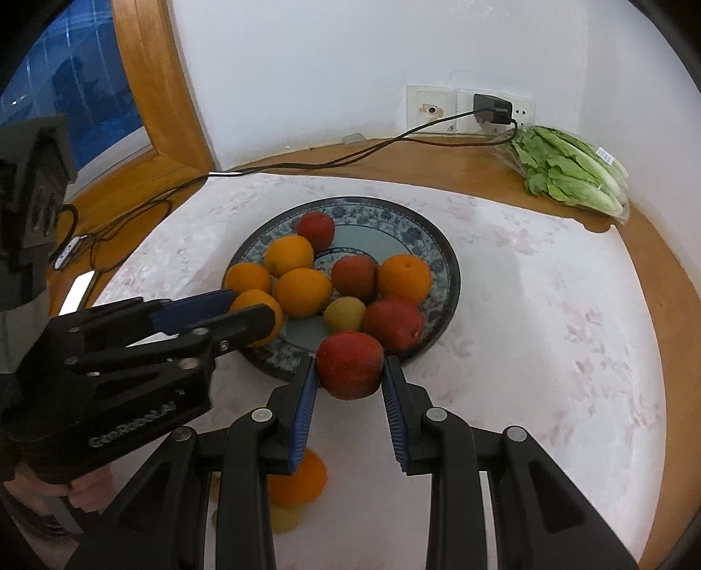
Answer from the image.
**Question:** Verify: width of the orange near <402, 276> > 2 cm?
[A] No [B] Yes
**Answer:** B

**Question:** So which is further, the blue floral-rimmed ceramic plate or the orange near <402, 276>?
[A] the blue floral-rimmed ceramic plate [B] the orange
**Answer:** A

